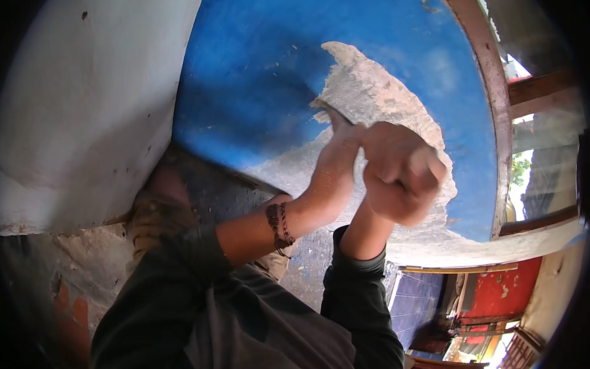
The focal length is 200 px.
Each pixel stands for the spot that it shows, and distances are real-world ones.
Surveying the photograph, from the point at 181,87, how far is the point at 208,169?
40.7 cm

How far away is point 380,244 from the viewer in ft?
0.82

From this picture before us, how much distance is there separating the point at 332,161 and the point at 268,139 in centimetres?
25.8

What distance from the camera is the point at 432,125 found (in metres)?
0.24

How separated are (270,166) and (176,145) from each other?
39.3cm

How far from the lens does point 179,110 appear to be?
41.4 cm

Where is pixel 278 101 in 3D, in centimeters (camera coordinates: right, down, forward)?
(-2.7, -14.1, 31.7)

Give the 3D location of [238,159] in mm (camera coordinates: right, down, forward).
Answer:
(-168, -73, 569)

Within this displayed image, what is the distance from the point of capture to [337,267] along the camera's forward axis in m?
0.31

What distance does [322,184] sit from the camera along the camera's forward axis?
0.20 m

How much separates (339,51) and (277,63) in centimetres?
9.3

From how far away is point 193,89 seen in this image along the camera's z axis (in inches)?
13.08

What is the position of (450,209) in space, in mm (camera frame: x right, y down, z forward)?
(446, 76, 432)

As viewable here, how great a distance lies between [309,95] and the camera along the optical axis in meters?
0.28

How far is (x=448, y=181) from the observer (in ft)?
1.11

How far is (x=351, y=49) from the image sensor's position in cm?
19.5

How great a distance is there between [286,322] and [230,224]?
0.479 feet
